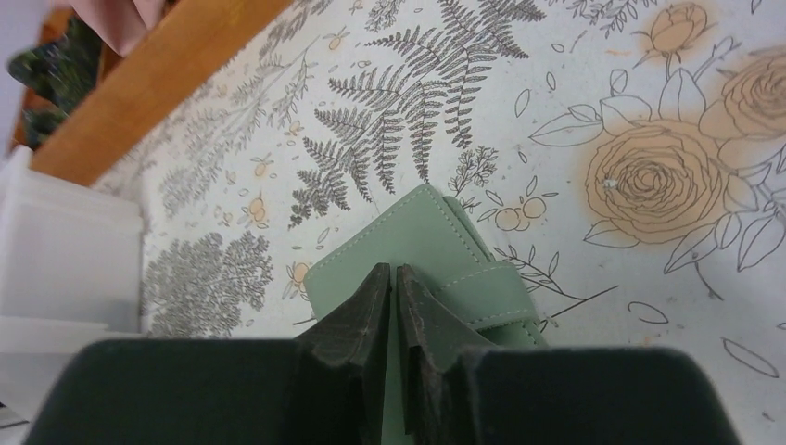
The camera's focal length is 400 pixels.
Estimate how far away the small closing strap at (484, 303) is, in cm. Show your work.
Real size ≈ 2.1 cm
Edge pixels: (479, 264), (488, 328)
Size in pixels = √((488 - 479)² + (328 - 264)²) = 65 px
Depth = focal length × real size / size in pixels = 400 × 2.1 / 65 = 12.9 cm
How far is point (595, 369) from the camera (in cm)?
3.2
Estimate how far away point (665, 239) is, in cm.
12.3
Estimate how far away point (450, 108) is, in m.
0.18
